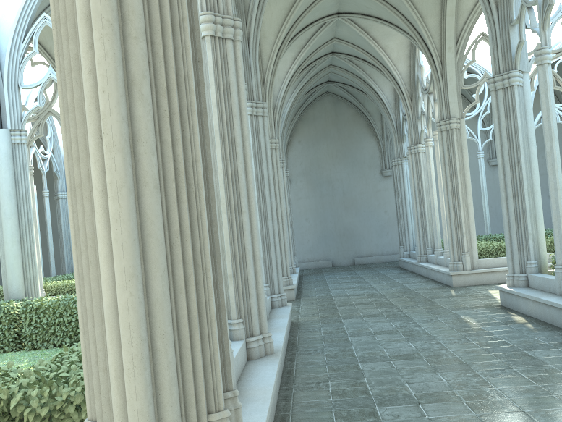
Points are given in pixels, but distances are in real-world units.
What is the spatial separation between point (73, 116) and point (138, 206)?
0.60m

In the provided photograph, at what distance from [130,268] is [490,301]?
10.8 metres

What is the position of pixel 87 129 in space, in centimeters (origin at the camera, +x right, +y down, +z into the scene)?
(-93, -39, 307)

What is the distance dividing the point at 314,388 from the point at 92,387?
394cm

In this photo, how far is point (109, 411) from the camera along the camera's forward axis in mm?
3092

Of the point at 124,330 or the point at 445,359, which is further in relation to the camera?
the point at 445,359

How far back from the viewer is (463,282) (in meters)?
15.7

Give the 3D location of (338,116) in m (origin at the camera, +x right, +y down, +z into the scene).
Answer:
(2.54, -4.19, 28.98)

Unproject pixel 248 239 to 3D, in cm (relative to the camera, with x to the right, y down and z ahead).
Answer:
(-35, 31, 694)

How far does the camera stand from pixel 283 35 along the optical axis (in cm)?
1573

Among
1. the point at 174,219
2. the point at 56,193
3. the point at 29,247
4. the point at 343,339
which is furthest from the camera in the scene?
the point at 56,193

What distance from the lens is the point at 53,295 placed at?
16964 mm

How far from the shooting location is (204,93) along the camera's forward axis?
3.64m

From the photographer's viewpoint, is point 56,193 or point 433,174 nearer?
point 433,174

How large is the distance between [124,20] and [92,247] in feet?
3.62

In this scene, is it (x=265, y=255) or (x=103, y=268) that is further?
(x=265, y=255)

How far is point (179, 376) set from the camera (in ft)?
10.0

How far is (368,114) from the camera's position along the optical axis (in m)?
28.3

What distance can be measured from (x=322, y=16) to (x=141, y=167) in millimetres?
16035

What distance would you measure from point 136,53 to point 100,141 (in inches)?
17.9

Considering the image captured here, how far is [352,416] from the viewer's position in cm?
563

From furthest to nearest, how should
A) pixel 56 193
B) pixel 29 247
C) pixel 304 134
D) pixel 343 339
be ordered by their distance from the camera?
pixel 304 134 → pixel 56 193 → pixel 29 247 → pixel 343 339

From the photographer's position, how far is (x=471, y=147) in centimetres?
2868
